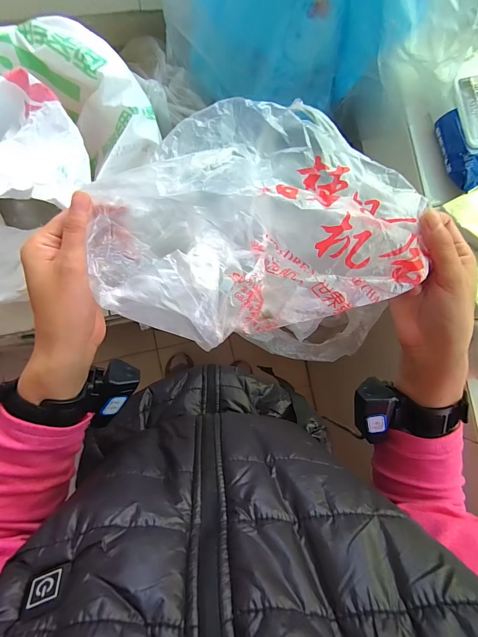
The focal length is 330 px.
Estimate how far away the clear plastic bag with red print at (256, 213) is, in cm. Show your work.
Edges: (87, 260), (428, 260)
True size: about 24.6 cm
Apparent size = 428 - 87 = 341 px
Distance = focal length * true size / apparent size = 330 * 24.6 / 341 = 23.8 cm
